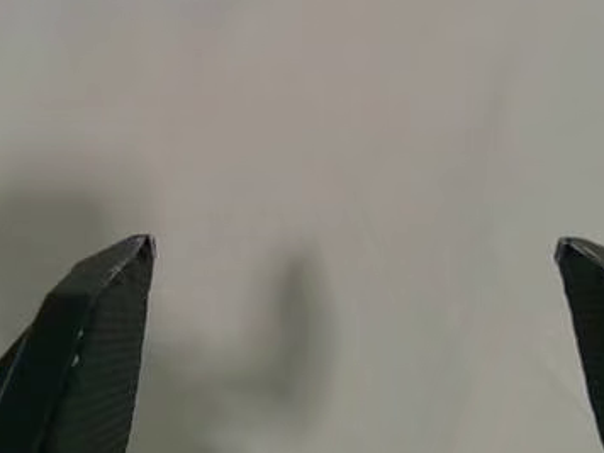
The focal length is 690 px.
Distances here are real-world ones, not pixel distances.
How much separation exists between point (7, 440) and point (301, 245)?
0.188m

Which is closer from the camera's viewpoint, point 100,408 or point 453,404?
point 100,408

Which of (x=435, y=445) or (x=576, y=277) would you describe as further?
(x=435, y=445)

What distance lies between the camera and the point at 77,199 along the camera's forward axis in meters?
0.260

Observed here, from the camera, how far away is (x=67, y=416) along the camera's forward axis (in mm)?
74

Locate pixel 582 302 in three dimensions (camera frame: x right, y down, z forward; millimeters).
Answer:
(42, 11, 104)

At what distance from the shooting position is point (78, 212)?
0.257 metres

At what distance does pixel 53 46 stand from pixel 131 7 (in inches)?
1.56

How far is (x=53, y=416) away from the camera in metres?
0.071

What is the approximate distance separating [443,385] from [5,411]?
19.0 cm

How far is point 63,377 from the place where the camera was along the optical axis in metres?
0.074

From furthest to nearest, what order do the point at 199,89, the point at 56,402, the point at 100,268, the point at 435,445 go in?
the point at 199,89
the point at 435,445
the point at 100,268
the point at 56,402

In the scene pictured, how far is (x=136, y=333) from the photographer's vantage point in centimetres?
10.2

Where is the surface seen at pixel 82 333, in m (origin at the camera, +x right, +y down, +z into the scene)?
(-0.025, 0.012, 0.080)

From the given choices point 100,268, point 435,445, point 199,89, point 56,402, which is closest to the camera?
point 56,402

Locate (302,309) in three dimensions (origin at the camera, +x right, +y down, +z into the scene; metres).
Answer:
(0.000, 0.029, 0.243)

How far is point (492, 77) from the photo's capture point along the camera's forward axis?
12.61 inches

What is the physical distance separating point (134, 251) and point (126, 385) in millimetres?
19

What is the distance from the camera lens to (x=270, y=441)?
0.225 metres

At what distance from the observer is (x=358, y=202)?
10.56 inches

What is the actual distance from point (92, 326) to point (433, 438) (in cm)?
17.7

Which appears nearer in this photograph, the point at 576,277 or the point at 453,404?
the point at 576,277
